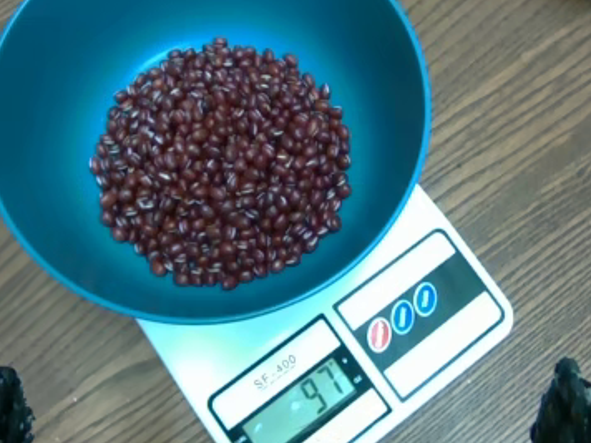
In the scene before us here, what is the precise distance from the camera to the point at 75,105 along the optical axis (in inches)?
9.72

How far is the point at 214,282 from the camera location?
0.238 meters

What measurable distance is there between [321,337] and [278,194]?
0.072m

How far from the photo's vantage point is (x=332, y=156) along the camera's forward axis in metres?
0.251

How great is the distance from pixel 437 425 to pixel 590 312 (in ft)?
0.332

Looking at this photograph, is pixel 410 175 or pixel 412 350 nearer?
pixel 410 175

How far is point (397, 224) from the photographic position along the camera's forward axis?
10.72 inches

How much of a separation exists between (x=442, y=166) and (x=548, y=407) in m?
0.220

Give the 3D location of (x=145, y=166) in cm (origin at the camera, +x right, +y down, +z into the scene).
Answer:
(-6.9, -2.5, 24.6)

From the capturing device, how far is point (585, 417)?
0.084 meters

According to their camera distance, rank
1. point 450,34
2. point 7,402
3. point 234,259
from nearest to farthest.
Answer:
point 7,402 < point 234,259 < point 450,34

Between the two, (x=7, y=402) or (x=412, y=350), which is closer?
(x=7, y=402)

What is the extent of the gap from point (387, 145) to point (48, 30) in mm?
150

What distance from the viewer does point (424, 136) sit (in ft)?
0.641

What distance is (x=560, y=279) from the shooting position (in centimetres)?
28.8

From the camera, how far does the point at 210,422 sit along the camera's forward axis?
24.9cm

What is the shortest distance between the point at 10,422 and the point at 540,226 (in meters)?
0.276

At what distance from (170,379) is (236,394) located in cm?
4.1

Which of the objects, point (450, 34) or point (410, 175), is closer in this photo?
point (410, 175)

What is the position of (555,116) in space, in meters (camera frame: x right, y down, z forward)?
(0.152, -0.061, 0.313)

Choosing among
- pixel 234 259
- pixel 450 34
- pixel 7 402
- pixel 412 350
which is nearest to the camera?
pixel 7 402

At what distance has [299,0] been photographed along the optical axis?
24.8 cm

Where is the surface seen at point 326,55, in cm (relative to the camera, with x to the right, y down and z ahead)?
(1.5, -8.1, 26.1)
